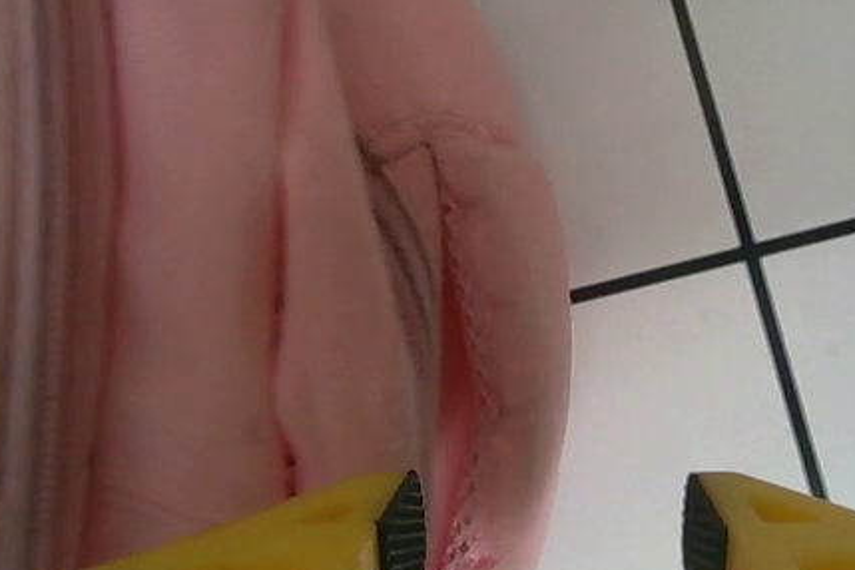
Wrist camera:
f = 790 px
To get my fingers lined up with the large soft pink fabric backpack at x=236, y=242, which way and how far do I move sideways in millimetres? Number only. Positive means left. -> +46
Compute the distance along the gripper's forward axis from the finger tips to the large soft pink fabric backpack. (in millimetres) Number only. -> 32
